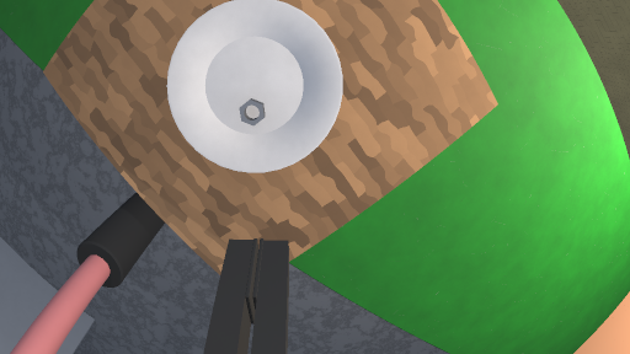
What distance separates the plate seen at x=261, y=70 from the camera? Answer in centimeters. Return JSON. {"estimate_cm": 32.3}
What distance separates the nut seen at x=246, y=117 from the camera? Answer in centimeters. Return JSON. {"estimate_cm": 33.1}
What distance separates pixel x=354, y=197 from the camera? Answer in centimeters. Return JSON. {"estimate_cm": 38.8}
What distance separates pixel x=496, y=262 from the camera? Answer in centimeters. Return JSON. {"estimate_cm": 45.0}
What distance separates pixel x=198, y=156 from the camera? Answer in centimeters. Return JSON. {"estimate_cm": 35.7}
